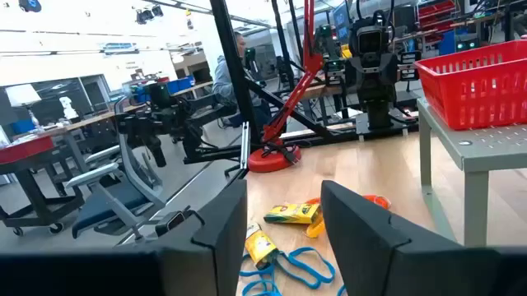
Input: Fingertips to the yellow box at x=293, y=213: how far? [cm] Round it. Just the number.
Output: 34
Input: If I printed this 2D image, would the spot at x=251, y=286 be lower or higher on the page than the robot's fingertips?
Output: lower
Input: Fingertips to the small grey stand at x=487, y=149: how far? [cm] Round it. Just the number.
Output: 19
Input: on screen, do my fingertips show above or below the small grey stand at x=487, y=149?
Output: below
